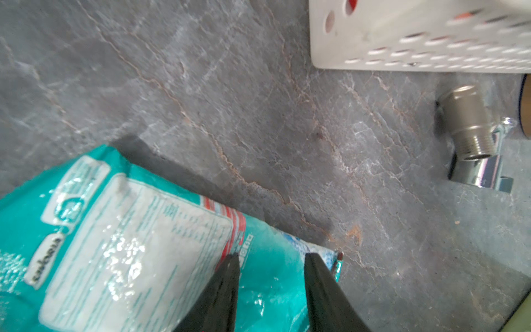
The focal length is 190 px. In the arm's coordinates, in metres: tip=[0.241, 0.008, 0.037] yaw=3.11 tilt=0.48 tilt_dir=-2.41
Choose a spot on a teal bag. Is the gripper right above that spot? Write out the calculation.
Teal bag: at (115, 244)
Spot straight below the gripper: (266, 262)
Gap right in the image: about -0.063 m
Gap up in the image: about 0.023 m
Image right, in the arm's axes = (cos(yaw), sin(yaw)) = (cos(3.11), sin(3.11)) = (-1.000, 0.032)
Image up, in the arm's axes = (-sin(yaw), cos(yaw)) = (-0.032, -1.000)
Move = gap right * image right + gap up * image up = -0.063 * (-1.000, 0.032) + 0.023 * (-0.032, -1.000) = (0.062, -0.025) m
New position = tip + move = (0.241, 0.008) + (0.062, -0.025) = (0.303, -0.017) m
Length of the move = sqrt(0.062^2 + (-0.025)^2) = 0.067 m
Lined up (within 0.02 m)? 0.067 >= 0.02, so no
